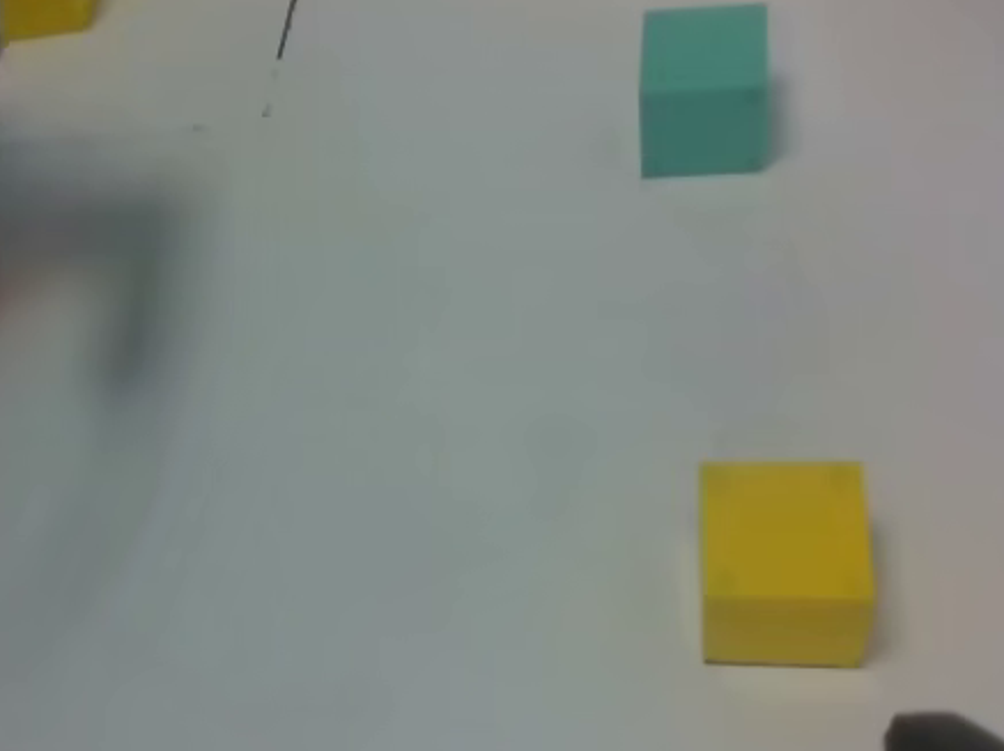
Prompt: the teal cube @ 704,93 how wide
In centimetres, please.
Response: 4 cm

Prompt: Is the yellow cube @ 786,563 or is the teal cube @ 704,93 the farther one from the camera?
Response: the teal cube

